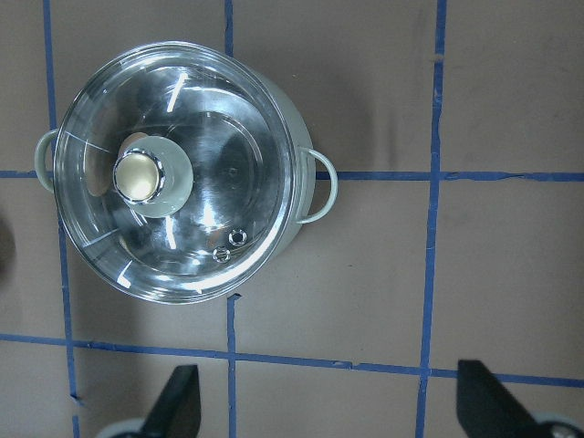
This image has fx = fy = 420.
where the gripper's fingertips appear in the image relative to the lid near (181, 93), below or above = below
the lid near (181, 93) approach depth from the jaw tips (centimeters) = 33
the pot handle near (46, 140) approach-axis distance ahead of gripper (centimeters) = 29
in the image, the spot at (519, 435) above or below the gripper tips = below
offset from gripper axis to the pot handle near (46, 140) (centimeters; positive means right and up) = (-27, 11)
